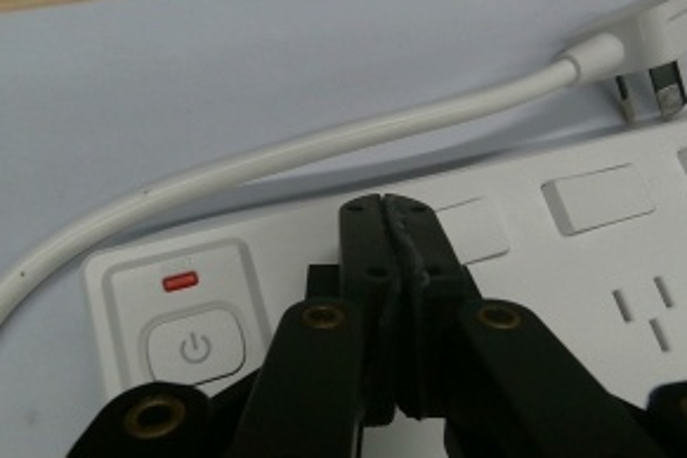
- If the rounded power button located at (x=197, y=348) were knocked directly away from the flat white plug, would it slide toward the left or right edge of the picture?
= left
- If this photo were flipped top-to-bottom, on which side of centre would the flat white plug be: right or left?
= right
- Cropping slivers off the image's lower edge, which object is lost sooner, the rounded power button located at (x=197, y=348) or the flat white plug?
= the rounded power button
